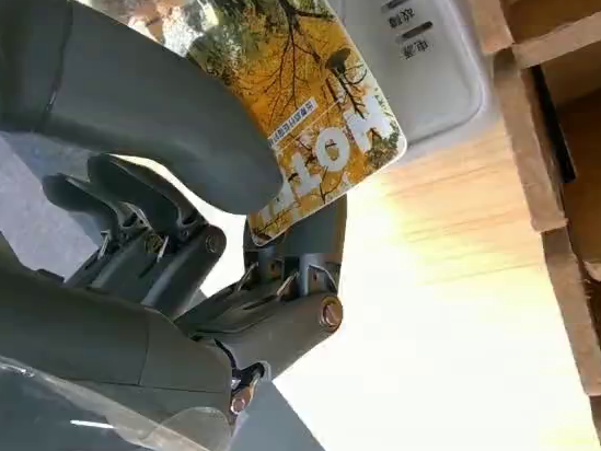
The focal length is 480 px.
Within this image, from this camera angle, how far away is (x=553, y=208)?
0.220 ft

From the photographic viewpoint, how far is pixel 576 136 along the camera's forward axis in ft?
0.305

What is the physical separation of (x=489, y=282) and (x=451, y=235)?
0.091 ft

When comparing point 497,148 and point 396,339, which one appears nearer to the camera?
point 497,148

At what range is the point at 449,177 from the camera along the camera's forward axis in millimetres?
164

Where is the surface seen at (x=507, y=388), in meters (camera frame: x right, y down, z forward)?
(0.096, 0.076, 0.223)

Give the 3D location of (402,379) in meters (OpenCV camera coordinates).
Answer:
(0.051, 0.077, 0.240)

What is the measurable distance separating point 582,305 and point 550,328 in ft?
0.474

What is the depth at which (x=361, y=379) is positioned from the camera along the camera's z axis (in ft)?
0.818

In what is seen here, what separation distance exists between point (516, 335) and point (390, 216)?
0.079 m

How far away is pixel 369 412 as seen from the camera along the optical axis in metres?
0.265

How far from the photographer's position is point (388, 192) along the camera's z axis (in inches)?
6.87

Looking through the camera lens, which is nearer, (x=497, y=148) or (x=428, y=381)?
(x=497, y=148)

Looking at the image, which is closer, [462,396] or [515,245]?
[515,245]

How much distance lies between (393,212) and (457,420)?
135mm

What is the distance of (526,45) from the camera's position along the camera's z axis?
6.3 centimetres

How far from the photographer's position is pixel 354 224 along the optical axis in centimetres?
18.8

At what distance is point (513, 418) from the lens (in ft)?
0.773

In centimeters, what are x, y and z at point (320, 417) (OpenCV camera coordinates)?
(1.2, 11.5, 28.4)

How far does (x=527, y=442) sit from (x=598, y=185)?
214 millimetres

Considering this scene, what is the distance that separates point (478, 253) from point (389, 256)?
34mm
